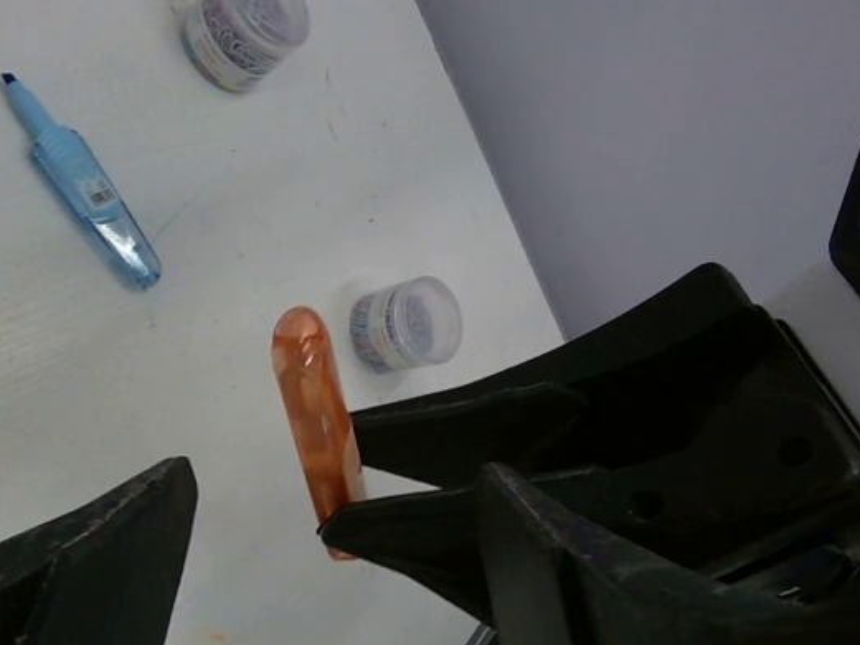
Is the blue pen @ column 61, row 152 left or right of the gripper, and by how much?

Left 13.9 centimetres.

